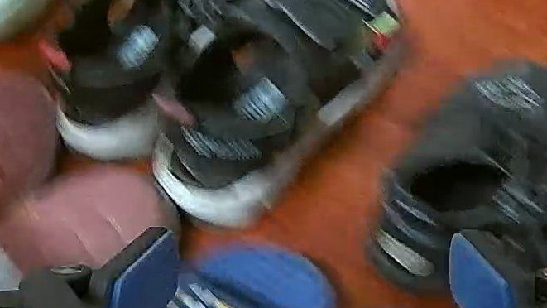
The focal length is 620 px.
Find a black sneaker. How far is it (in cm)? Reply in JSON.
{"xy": [298, 55], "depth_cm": 30.1}
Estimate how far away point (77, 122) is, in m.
0.34
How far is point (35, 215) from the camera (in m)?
0.28
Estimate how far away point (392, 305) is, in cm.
30.9
